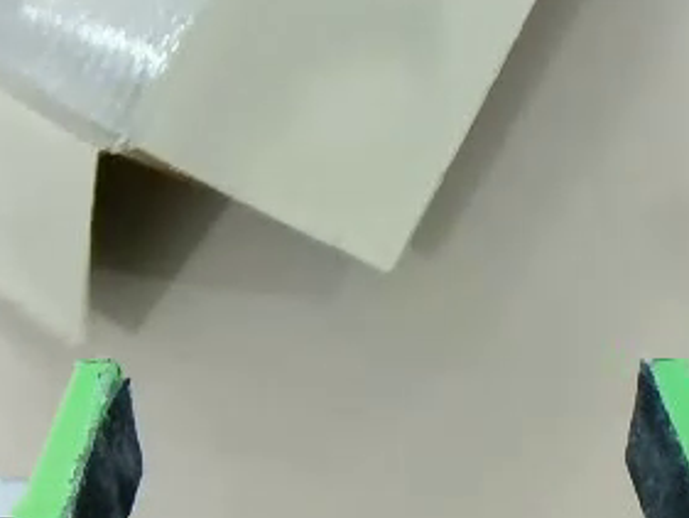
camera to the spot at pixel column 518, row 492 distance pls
41.6 cm

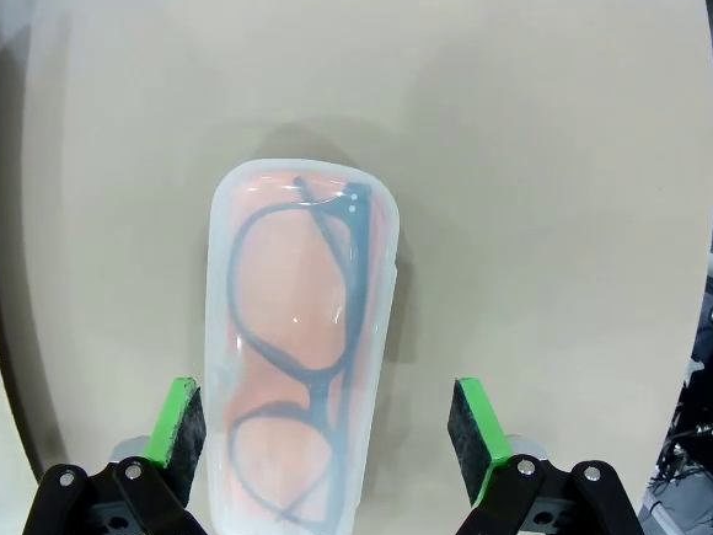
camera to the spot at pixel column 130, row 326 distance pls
16.9 cm

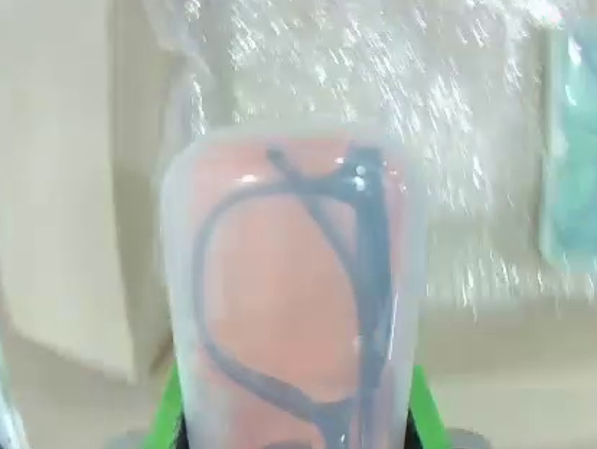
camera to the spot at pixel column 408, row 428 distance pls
12.7 cm

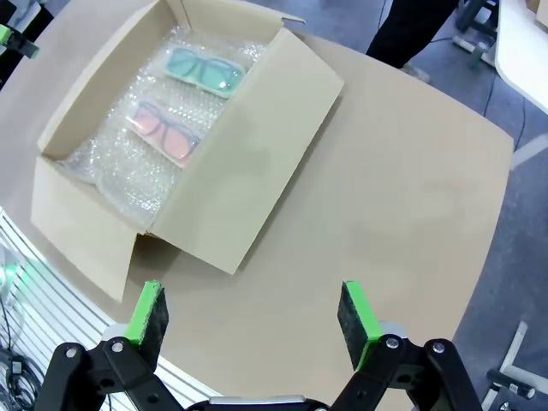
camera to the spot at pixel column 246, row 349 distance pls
40.8 cm

